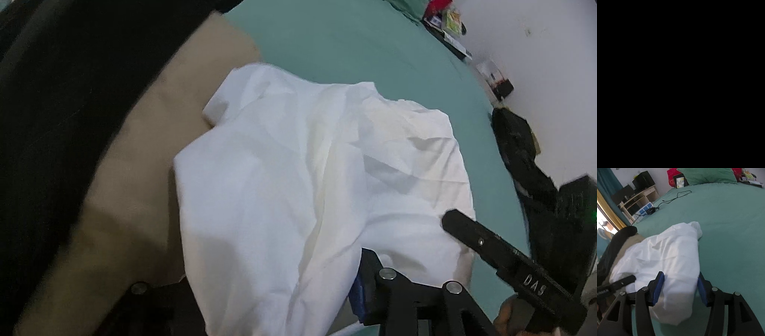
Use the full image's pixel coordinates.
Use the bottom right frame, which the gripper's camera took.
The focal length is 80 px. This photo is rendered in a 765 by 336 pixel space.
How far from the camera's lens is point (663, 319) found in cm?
8.4

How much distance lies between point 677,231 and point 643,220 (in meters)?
0.423

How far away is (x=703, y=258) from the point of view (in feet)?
0.526

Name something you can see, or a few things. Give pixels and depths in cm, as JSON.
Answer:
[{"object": "white garment", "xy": [668, 258], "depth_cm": 13.5}, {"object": "green bed", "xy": [739, 229], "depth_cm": 16.0}]

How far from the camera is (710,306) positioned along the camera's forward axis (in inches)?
2.43

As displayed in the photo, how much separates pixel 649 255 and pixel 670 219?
0.680ft

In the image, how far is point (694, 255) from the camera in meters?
0.127

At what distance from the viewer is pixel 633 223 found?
509mm

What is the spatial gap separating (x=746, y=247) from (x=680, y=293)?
0.528 ft

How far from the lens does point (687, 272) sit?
0.361 feet

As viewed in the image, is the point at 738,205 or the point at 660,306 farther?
the point at 738,205

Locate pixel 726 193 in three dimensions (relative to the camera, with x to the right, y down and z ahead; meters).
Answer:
(0.259, -0.343, 0.310)

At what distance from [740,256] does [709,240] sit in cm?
8.0

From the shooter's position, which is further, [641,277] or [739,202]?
[739,202]

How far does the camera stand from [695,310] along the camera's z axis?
0.096 meters

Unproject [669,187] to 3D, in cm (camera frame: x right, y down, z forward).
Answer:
(-24.0, -138.1, 126.6)

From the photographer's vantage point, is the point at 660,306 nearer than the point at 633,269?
Yes

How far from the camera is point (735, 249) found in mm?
141
